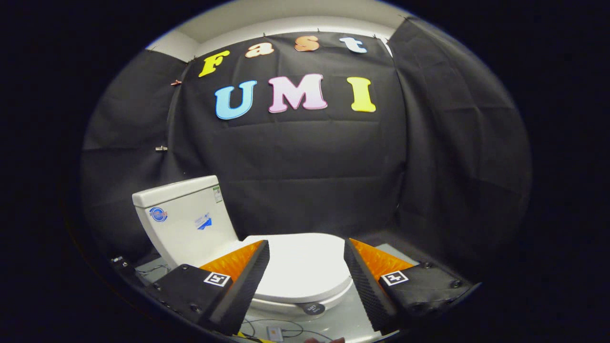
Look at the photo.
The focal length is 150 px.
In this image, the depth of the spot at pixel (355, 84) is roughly 81.8 cm.
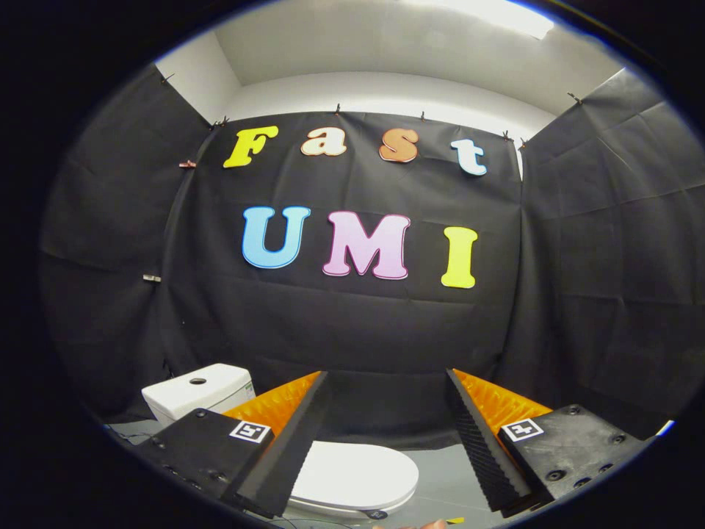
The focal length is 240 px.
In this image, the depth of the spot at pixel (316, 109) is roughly 112.8 cm.
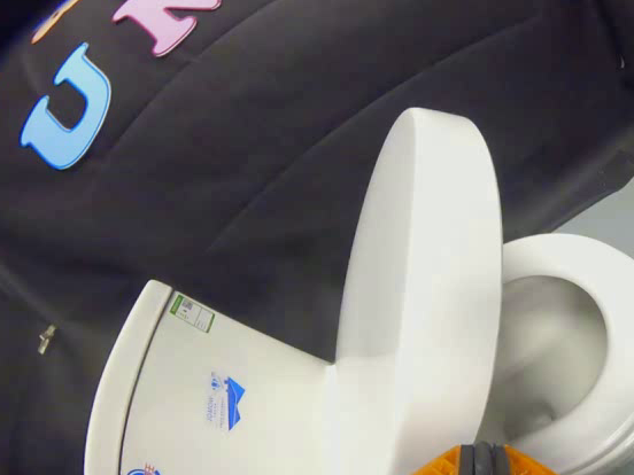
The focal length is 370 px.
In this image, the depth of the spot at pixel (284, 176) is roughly 86.2 cm.
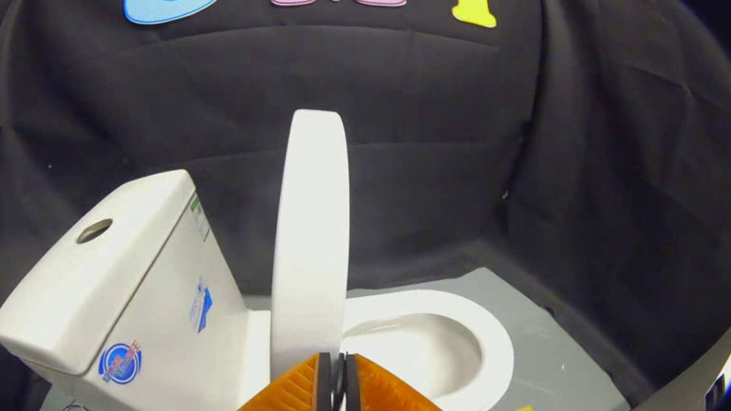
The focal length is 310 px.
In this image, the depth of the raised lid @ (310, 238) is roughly 13.9 cm.
